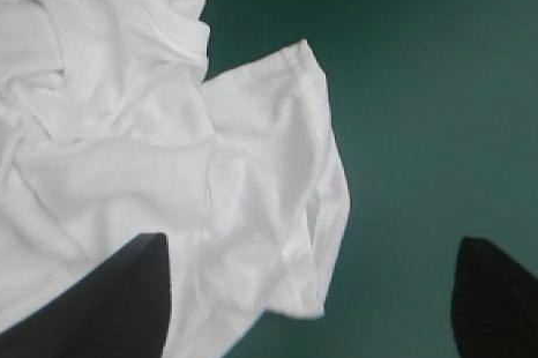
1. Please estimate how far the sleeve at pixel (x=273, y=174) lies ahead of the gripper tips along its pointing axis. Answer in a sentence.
The axial distance from the jaws to the sleeve at pixel (x=273, y=174) is 20.2 cm.
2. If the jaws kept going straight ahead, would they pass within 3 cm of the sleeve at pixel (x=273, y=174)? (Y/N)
N
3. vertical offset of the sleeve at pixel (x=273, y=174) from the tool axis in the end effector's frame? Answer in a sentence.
In the gripper's frame, the vertical correction needed to align with the sleeve at pixel (x=273, y=174) is 7.3 cm down.
